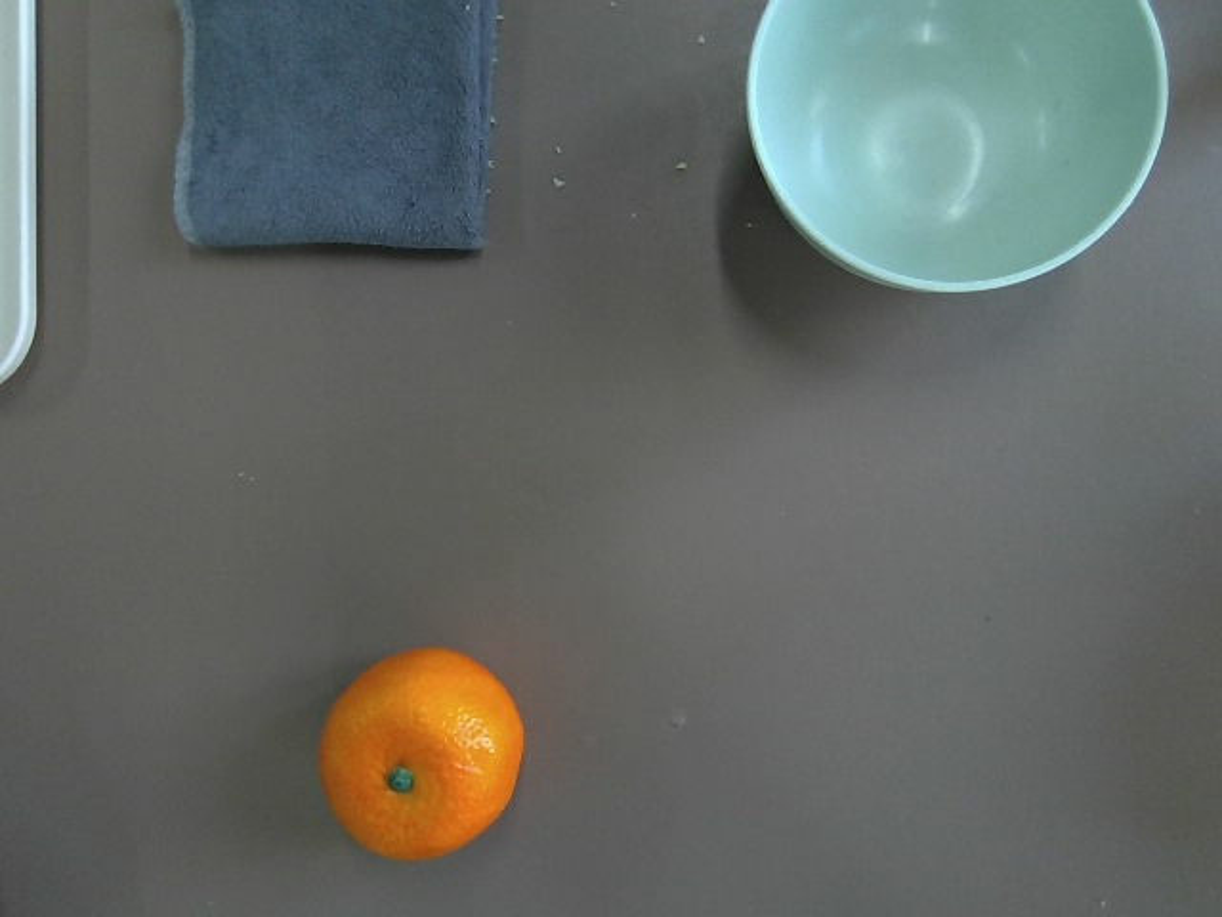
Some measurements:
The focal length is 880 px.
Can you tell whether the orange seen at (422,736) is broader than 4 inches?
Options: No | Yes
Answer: No
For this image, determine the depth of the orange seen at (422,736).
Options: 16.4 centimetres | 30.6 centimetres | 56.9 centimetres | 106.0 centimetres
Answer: 30.6 centimetres
